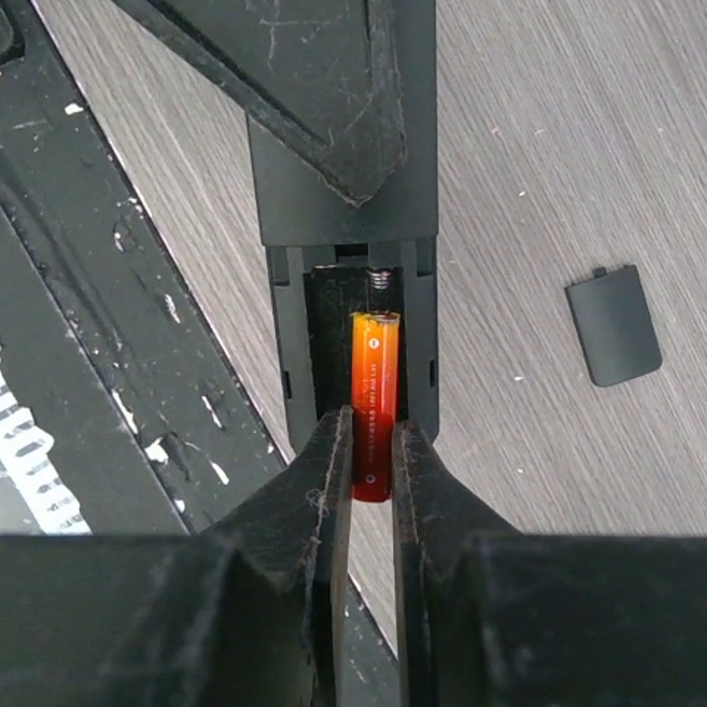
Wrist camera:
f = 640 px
I'm curious how wide the small black cover near (613, 323) is.
about 3.8 centimetres

Between the small black cover near (613, 323) and the battery, which is further from where the shot was taken?
the small black cover

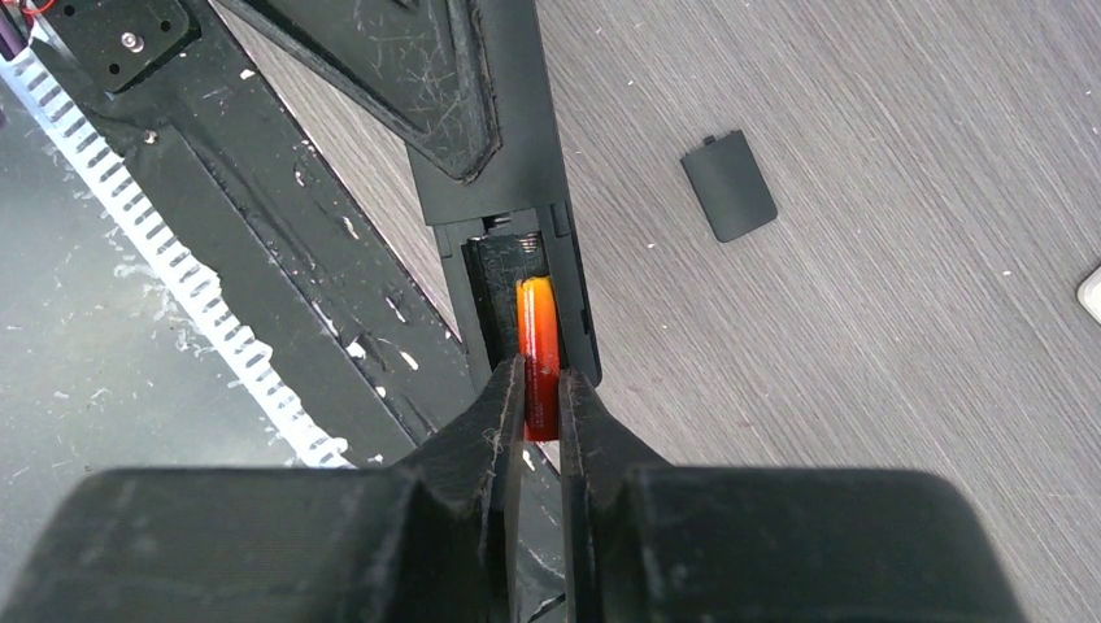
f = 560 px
I'm curious how wide the small dark cover is.
about 3.8 centimetres

